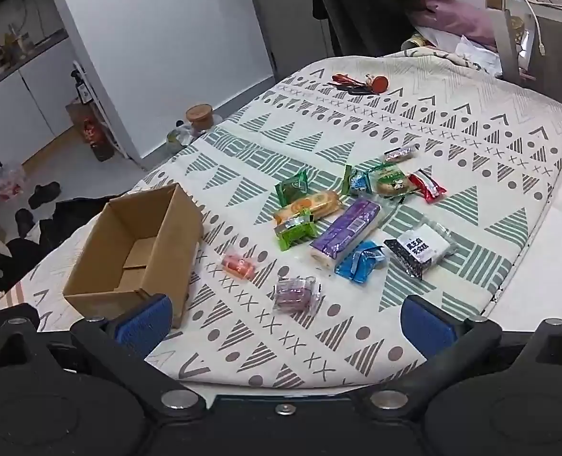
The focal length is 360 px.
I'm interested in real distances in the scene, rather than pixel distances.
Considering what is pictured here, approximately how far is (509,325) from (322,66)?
811 mm

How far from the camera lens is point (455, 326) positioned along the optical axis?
0.09 m

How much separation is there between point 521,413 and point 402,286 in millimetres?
381

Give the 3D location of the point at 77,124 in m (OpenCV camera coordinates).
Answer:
(-1.370, -0.676, 2.049)

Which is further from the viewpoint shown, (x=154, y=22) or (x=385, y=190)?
(x=154, y=22)

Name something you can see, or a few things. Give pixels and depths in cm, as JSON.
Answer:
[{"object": "patterned bed", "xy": [443, 121], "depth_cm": 60.9}, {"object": "purple packet", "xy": [297, 295], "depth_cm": 41.2}, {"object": "open cardboard box", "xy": [136, 249], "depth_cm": 59.7}]

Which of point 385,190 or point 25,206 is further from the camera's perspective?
point 25,206

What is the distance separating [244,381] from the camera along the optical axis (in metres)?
0.37

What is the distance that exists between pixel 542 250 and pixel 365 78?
1.935ft

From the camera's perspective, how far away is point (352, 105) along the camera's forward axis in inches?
28.77

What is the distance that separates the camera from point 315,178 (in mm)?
597

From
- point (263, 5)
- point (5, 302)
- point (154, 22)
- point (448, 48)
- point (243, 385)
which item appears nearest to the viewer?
point (243, 385)

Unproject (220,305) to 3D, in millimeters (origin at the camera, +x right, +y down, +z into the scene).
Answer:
(-80, 103, 462)

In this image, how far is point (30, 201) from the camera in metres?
1.76

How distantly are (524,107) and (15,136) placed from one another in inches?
115.54

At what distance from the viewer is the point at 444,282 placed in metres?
0.40

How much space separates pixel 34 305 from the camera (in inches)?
22.51

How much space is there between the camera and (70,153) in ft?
7.13
